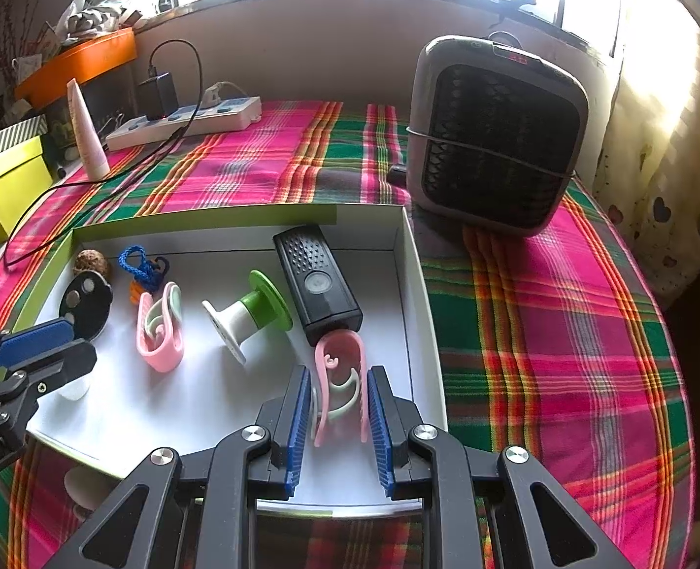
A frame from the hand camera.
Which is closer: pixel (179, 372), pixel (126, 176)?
Pixel (179, 372)
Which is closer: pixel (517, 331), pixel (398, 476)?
Pixel (398, 476)
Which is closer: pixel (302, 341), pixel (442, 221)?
Pixel (302, 341)
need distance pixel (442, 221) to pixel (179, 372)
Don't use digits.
One hundred ninety-six millimetres
